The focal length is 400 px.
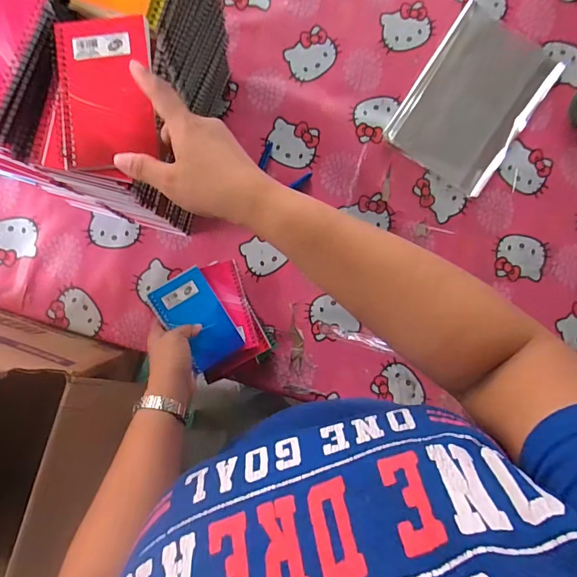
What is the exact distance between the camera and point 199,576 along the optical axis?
0.212m

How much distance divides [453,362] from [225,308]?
0.353m

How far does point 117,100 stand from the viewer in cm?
34.8

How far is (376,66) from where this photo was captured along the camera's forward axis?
63.7 cm

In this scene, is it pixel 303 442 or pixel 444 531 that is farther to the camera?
pixel 303 442

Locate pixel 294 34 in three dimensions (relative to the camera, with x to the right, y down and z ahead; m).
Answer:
(0.008, -0.402, 0.629)

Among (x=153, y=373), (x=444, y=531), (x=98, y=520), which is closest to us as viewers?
(x=444, y=531)

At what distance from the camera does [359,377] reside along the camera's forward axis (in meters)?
0.633

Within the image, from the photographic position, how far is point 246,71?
62.2 centimetres

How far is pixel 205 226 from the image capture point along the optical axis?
2.031 ft

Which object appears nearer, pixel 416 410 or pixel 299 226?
pixel 416 410

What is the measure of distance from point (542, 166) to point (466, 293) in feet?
1.606

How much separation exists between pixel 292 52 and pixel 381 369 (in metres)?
0.519

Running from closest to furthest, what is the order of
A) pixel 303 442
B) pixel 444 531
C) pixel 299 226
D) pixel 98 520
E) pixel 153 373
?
pixel 444 531, pixel 303 442, pixel 299 226, pixel 98 520, pixel 153 373

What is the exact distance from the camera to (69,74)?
34.7 cm

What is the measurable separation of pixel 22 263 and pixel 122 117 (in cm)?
38.5

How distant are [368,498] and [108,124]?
352 mm

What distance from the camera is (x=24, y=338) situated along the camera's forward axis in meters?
0.506

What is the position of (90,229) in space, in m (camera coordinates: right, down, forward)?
(-0.308, -0.091, 0.612)

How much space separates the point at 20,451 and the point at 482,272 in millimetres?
719

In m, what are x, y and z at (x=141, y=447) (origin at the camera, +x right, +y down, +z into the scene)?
(-0.153, 0.165, 0.414)

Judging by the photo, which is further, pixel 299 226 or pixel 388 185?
pixel 388 185

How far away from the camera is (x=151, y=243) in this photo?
619mm
